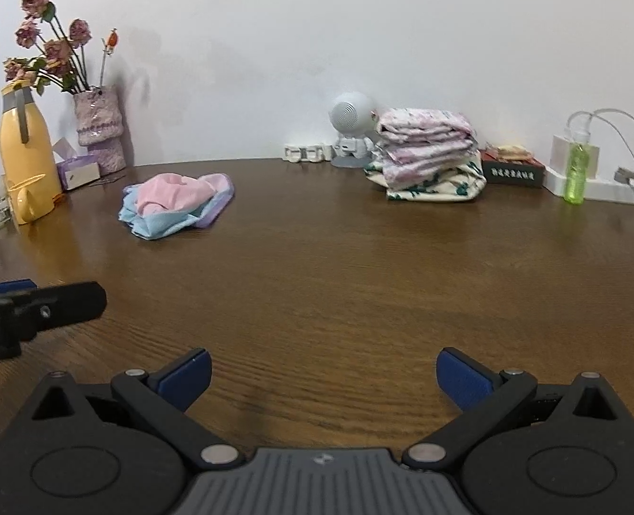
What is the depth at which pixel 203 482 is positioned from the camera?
4.7 centimetres

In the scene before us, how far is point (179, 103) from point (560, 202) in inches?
32.03

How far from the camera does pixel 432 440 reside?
2.35 inches

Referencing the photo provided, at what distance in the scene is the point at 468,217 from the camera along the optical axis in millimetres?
385

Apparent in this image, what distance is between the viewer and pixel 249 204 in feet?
1.562

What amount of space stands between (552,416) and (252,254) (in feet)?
0.996

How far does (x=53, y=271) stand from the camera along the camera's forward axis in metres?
0.346

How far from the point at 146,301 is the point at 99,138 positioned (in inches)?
28.86

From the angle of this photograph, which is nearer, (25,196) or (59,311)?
(59,311)

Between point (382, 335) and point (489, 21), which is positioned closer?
point (382, 335)

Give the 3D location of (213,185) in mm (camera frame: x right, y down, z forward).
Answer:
(-161, -113, 532)

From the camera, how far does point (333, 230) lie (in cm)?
37.5

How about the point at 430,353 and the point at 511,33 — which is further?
the point at 511,33

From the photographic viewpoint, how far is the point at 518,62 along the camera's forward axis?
0.477 m

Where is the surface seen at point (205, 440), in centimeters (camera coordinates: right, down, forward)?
(-2.1, 3.5, 5.9)

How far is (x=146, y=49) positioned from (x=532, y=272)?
3.086 ft

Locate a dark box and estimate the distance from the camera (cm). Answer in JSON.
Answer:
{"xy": [513, 174], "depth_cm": 48.2}

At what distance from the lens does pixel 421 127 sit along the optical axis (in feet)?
1.310
